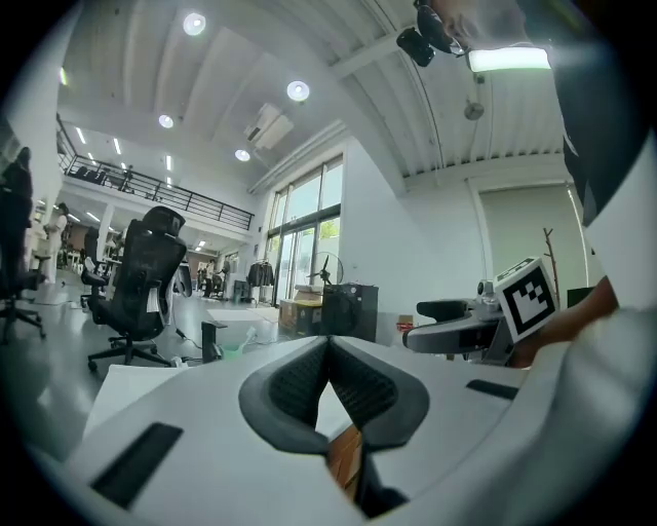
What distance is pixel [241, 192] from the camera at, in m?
6.46 m.
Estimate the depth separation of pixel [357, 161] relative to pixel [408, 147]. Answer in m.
I'd say 1.57 m.
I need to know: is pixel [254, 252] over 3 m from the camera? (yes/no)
yes
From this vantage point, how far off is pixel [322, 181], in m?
Approximately 4.58 m.
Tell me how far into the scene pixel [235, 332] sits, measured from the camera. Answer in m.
Approximately 2.14 m.
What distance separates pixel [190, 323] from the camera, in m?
Somewhere near 2.00 m.
